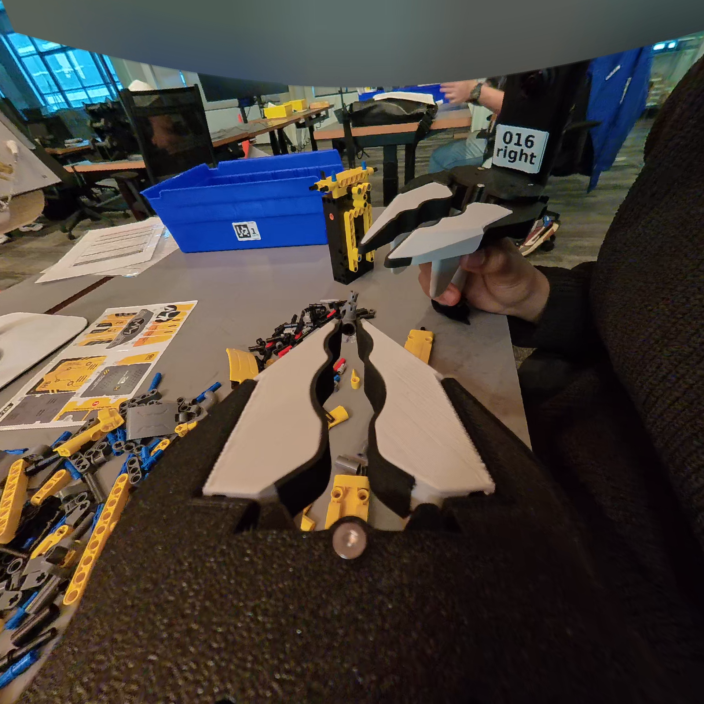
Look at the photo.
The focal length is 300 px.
camera-to-spot at (196, 152) distance:
1855 millimeters.
camera-to-spot at (117, 177) distance:
1770 millimeters.
camera-to-spot at (484, 326) distance:
297 millimeters.
camera-to-spot at (235, 135) distance:
2467 millimeters.
camera-to-spot at (280, 451) distance:
72 millimeters.
camera-to-spot at (103, 269) distance:
504 millimeters.
